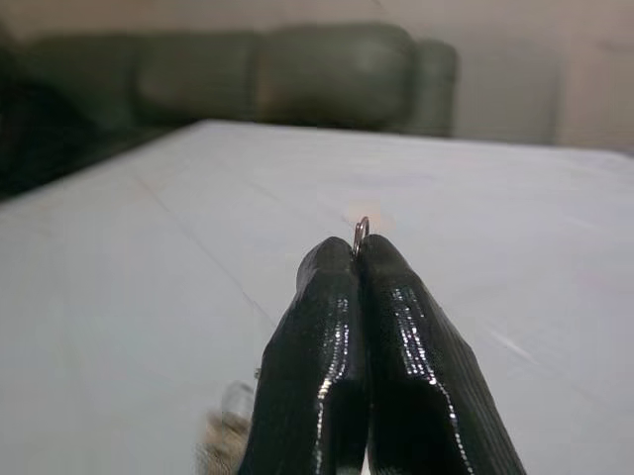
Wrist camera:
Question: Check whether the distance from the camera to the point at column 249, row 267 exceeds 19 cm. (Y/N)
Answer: Y

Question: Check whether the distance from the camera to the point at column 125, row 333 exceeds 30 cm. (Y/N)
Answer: N

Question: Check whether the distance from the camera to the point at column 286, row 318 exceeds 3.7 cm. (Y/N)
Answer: Y

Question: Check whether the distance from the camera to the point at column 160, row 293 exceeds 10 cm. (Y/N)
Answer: Y

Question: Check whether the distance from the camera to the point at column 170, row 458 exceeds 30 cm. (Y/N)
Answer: N

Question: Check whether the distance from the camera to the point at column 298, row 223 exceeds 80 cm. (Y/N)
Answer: N

